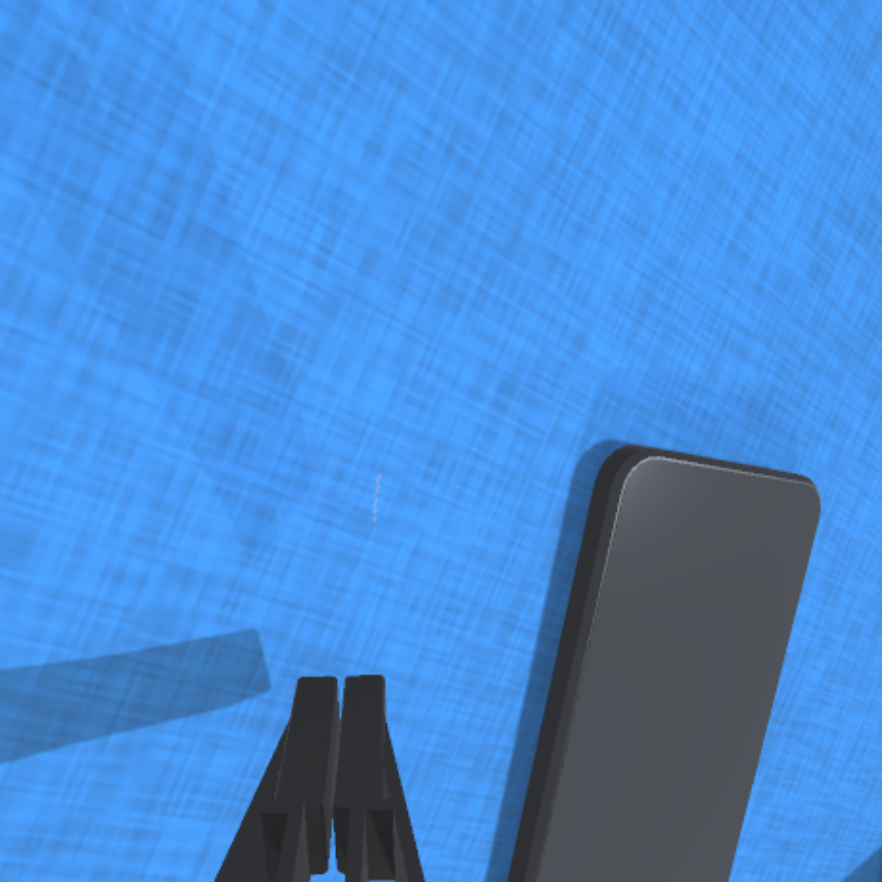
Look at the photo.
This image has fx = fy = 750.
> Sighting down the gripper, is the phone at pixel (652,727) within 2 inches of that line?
No
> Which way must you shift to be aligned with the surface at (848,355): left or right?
Right
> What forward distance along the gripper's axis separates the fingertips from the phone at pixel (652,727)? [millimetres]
35 millimetres
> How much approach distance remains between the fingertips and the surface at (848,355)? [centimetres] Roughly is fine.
8 centimetres
